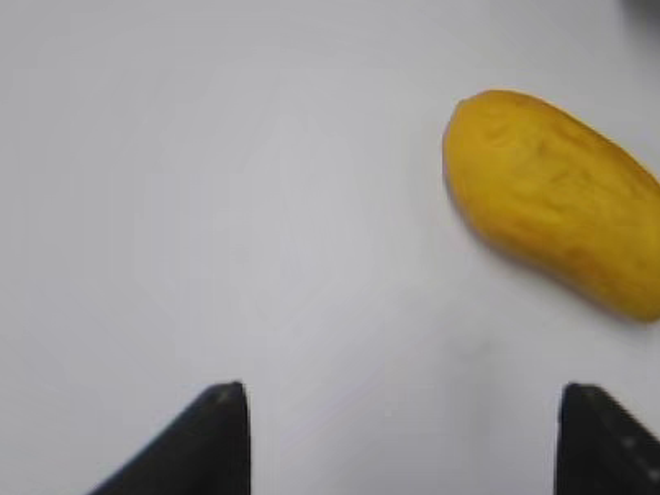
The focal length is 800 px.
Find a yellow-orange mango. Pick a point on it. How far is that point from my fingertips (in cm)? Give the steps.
Where the fingertips would meet: pixel (404, 446), depth ≈ 12.0 cm
Yellow-orange mango: pixel (569, 205), depth ≈ 33.0 cm
Forward = object depth - fingertip depth = 33.0 - 12.0 = 21.0 cm
Right of the fingertips ≈ 7.1 cm
Down from the fingertips ≈ -4.2 cm
Total distance = sqrt(forward^2 + right^2 + down^2) = sqrt(21.0^2 + 7.1^2 + (-4.2)^2) = 22.6 cm
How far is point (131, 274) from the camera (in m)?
0.38
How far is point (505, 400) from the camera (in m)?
0.36
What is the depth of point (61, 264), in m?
0.38
